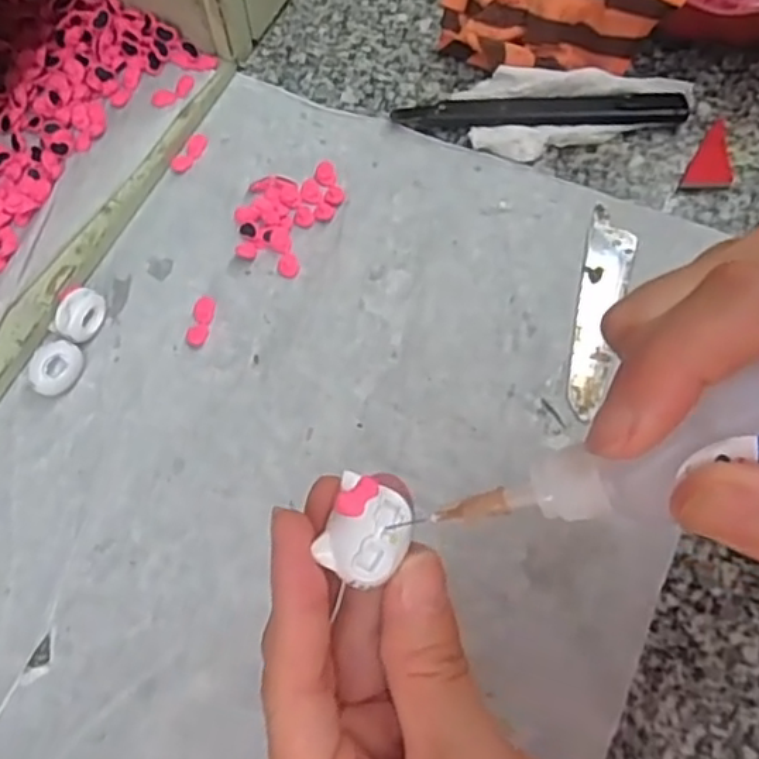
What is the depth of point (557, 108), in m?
0.38
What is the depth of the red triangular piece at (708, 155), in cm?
38.0
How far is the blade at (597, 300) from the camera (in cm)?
35.5
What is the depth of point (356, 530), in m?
0.20
